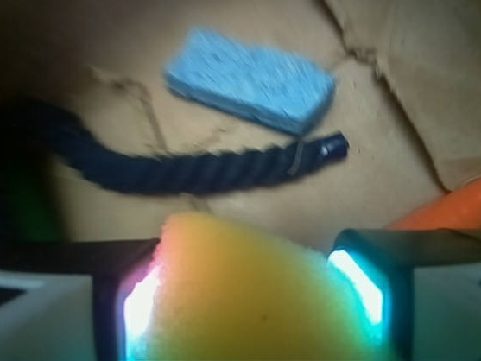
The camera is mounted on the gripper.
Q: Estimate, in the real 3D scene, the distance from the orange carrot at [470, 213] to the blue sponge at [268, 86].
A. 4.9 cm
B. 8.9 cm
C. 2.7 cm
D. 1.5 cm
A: B. 8.9 cm
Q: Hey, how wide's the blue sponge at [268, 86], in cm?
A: 3.1 cm
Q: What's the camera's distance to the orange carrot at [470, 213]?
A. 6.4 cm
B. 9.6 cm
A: B. 9.6 cm
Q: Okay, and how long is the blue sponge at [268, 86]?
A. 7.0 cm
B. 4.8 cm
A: A. 7.0 cm
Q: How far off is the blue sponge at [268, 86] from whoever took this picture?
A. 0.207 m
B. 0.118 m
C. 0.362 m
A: B. 0.118 m
